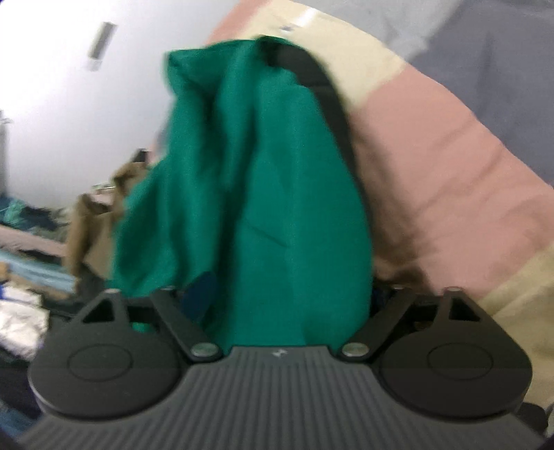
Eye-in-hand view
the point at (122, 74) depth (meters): 1.309
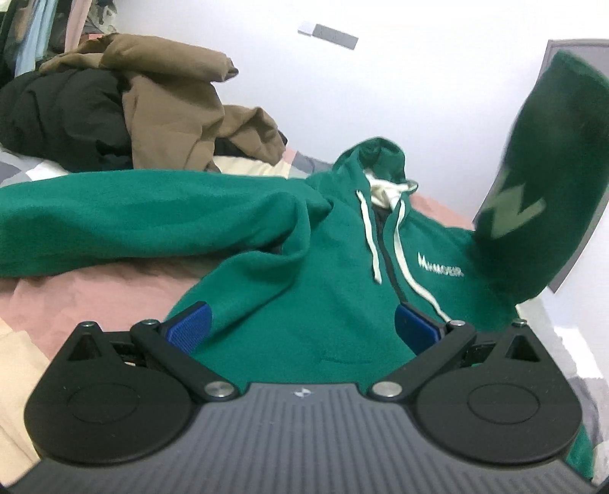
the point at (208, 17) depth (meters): 1.313
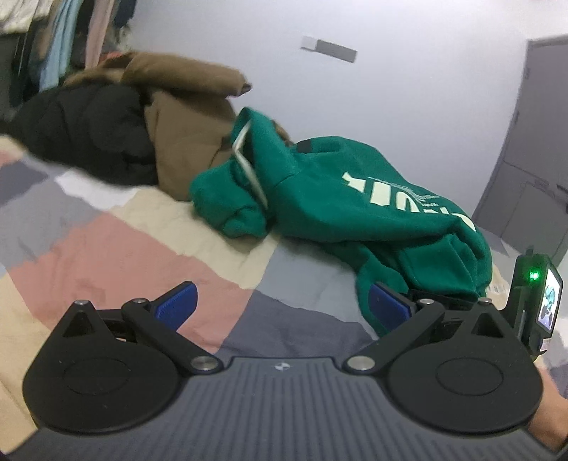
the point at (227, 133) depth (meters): 0.468
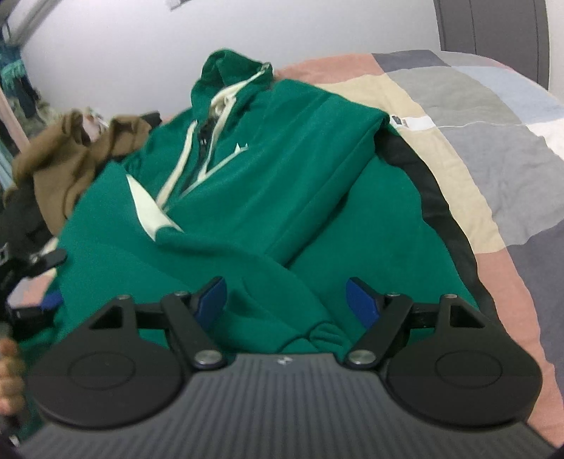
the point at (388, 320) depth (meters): 0.075
